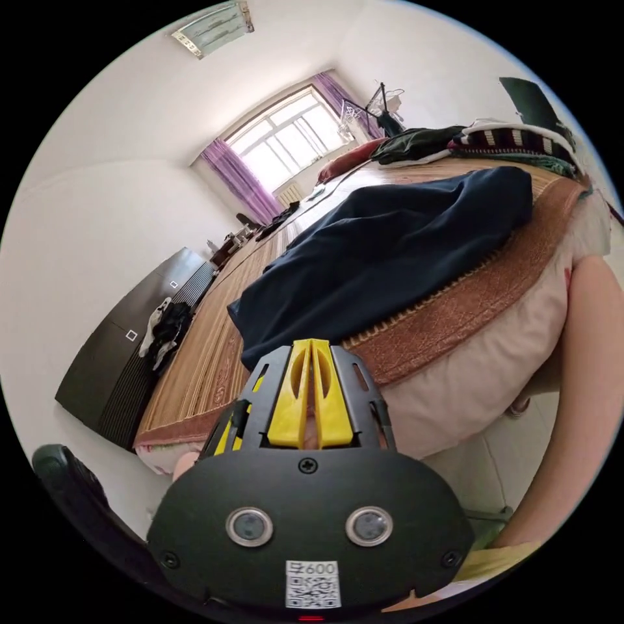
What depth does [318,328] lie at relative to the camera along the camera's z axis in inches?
12.75

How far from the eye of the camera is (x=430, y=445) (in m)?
0.193

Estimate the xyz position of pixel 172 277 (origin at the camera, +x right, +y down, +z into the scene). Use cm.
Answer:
(-179.7, -54.6, 191.1)

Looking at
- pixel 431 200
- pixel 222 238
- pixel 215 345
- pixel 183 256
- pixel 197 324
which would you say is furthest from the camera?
pixel 222 238

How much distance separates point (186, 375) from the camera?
68.0 centimetres

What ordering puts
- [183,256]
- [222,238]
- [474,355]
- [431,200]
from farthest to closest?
[222,238] > [183,256] > [431,200] > [474,355]

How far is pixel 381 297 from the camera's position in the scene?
0.285 meters

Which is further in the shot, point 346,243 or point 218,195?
point 218,195

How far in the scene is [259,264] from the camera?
1000 mm

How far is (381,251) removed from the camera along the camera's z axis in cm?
32.9

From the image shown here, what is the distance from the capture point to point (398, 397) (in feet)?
0.655

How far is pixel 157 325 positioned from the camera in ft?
3.408

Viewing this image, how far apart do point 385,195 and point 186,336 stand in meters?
1.384

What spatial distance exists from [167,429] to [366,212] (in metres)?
0.949

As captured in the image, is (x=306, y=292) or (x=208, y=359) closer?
(x=306, y=292)

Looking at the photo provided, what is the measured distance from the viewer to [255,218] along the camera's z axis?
4522 millimetres

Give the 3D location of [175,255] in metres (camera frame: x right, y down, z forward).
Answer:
(-1.965, -0.917, 2.105)

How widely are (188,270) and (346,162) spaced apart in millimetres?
2381

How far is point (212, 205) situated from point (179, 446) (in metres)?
4.972

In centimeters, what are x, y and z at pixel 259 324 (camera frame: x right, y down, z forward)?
(-13.5, 1.1, 44.6)

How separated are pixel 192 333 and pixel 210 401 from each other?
82.2cm

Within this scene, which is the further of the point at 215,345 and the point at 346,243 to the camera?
the point at 215,345

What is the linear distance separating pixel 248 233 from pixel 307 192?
230.3 cm
